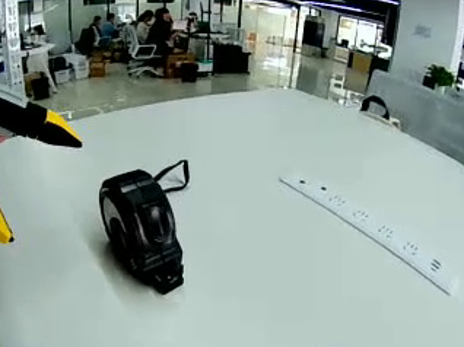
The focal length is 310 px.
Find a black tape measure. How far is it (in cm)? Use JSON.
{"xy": [143, 231], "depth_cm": 24.8}
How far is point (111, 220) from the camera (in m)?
0.282
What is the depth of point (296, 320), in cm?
24.6
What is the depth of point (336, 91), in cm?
421.6
